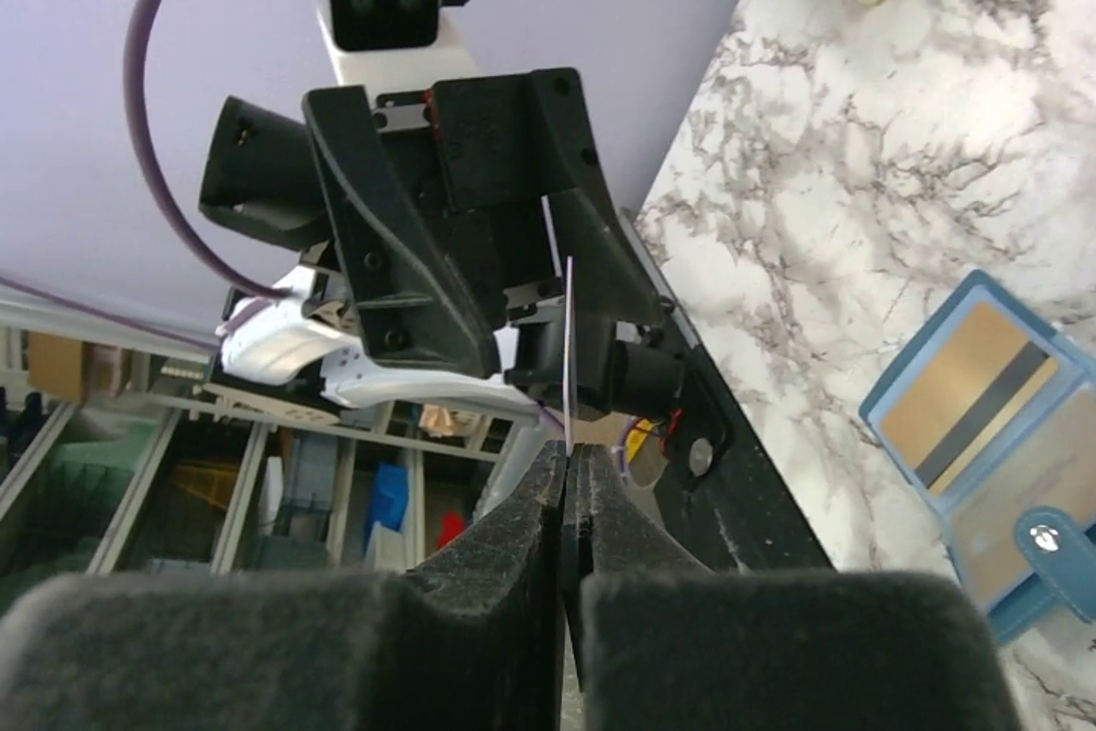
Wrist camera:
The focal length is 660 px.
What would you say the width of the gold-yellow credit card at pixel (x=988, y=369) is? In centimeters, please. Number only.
5.0

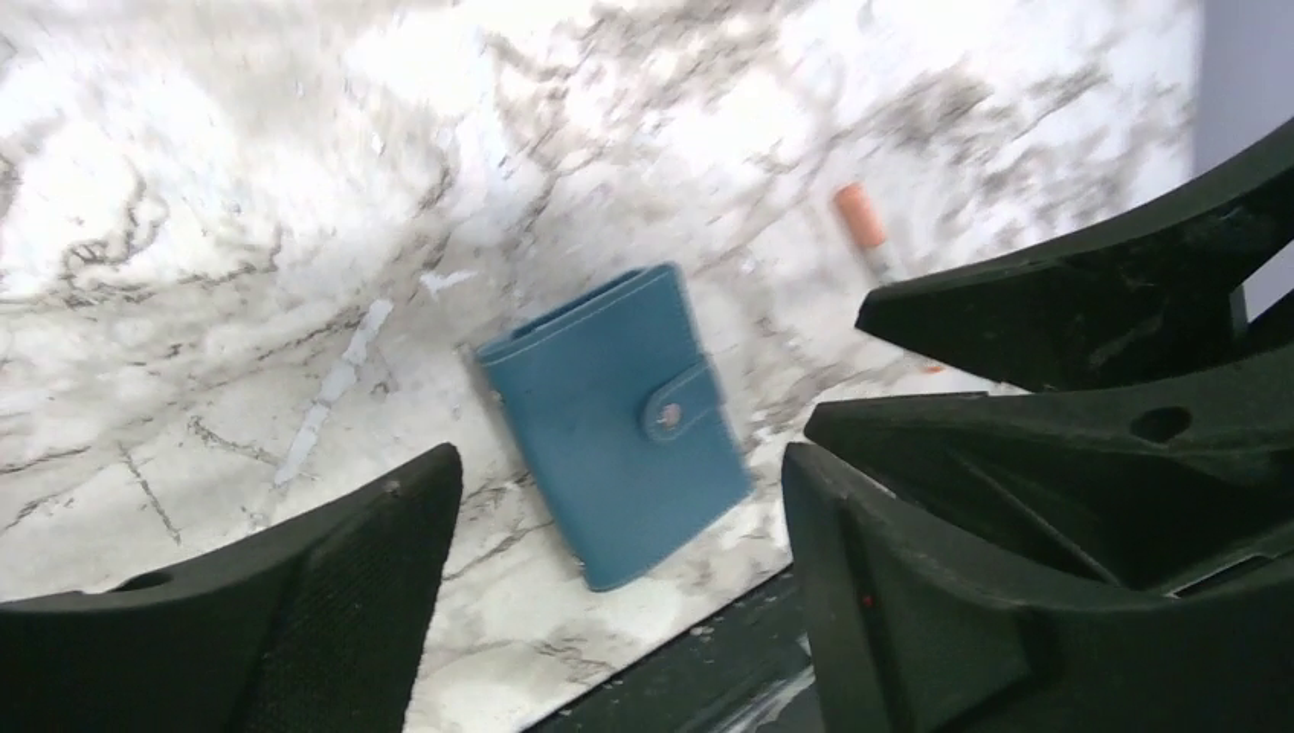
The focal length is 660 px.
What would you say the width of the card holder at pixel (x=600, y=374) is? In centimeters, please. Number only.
7.9

